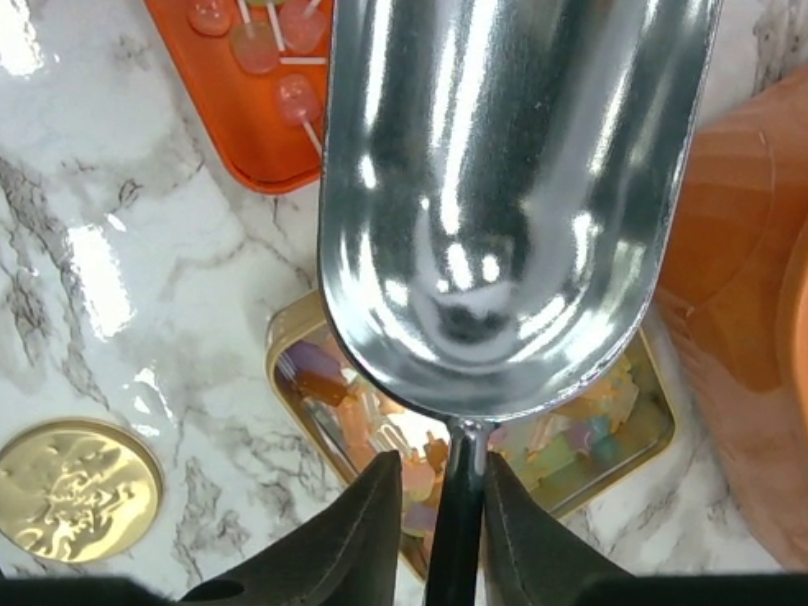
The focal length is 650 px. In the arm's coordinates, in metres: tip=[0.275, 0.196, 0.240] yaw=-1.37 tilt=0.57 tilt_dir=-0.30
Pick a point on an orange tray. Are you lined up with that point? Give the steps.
Orange tray: pixel (270, 156)
Going straight down, the gripper lands at: (439, 468)
Offset right in the image ≈ -0.025 m
Offset up in the image ≈ 0.060 m
Image right, in the arm's axes = (cos(yaw), sin(yaw)) = (cos(-1.37), sin(-1.37)) = (0.199, -0.980)
Image up, in the arm's axes = (-sin(yaw), cos(yaw)) = (0.980, 0.199)
Move = offset right × image right + offset up × image up = -0.025 × (0.199, -0.980) + 0.060 × (0.980, 0.199) = (0.054, 0.036) m
Goal = tip + move = (0.275, 0.196) + (0.054, 0.036) = (0.329, 0.232) m
Length of the move = √(0.054² + 0.036²) = 0.065 m
Lined up (within 0.02 m)? 0.065 ≥ 0.02, so no
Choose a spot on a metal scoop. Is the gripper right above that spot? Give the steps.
Metal scoop: pixel (511, 120)
Going straight down, the gripper lands at: (439, 468)
Offset right in the image ≈ 0.009 m
Offset up in the image ≈ 0.074 m
Image right, in the arm's axes = (cos(yaw), sin(yaw)) = (cos(-1.37), sin(-1.37)) = (0.199, -0.980)
Image up, in the arm's axes = (-sin(yaw), cos(yaw)) = (0.980, 0.199)
Move = offset right × image right + offset up × image up = 0.009 × (0.199, -0.980) + 0.074 × (0.980, 0.199) = (0.074, 0.006) m
Goal = tip + move = (0.275, 0.196) + (0.074, 0.006) = (0.349, 0.202) m
Length of the move = √(0.074² + 0.006²) = 0.074 m
Lined up (within 0.02 m)? 0.074 ≥ 0.02, so no
